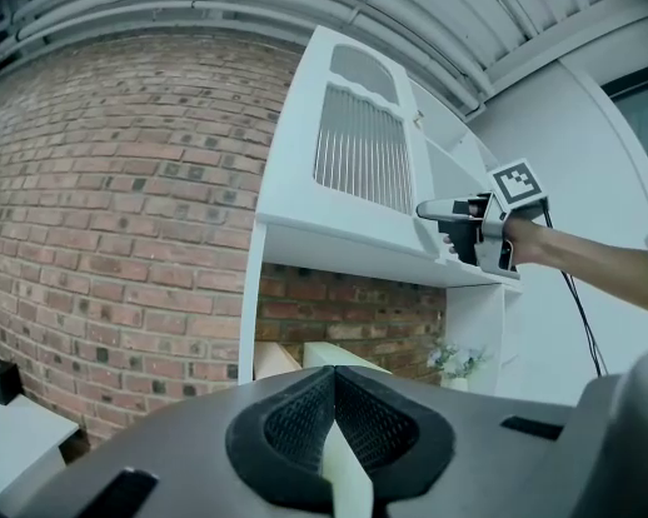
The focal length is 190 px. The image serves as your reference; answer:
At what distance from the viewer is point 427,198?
1.038 feet

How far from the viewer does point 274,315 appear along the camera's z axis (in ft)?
1.597

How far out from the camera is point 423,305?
27.78 inches

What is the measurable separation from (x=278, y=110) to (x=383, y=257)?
68.1cm

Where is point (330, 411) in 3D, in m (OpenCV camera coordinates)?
(0.003, 0.088, 0.090)

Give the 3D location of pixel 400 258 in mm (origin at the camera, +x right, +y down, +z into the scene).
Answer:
(136, -2, 320)

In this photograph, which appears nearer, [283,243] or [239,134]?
[283,243]

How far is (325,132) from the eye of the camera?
0.266 meters

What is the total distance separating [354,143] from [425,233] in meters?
0.191

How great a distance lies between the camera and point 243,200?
51.0 cm

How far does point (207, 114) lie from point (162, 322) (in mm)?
657

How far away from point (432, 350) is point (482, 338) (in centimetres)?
18.0

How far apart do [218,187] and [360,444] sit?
1.988ft

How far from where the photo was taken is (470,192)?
554mm

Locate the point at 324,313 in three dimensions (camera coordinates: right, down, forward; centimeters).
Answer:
(0.1, 16.0, 54.1)

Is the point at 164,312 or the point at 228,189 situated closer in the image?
the point at 164,312

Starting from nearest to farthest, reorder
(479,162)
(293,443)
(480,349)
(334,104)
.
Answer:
(293,443), (334,104), (480,349), (479,162)

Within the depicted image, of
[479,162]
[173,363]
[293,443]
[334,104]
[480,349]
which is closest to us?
[293,443]

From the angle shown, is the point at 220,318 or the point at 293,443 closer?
the point at 293,443

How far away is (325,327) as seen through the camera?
0.534m

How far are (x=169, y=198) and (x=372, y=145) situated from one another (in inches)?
20.53

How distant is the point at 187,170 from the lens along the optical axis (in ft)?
1.512

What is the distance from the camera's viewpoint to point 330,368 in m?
0.098
